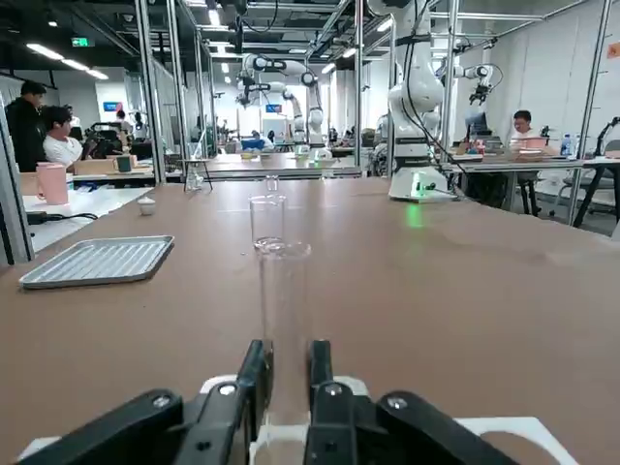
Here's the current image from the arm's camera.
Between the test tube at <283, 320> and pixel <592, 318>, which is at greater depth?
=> Pixel <592, 318>
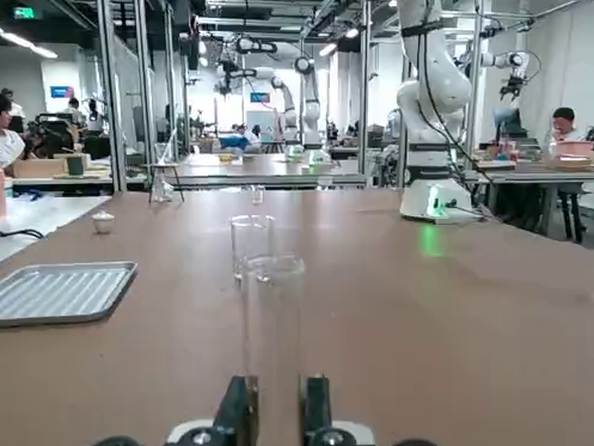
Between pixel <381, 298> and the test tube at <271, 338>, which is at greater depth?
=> Pixel <381, 298>
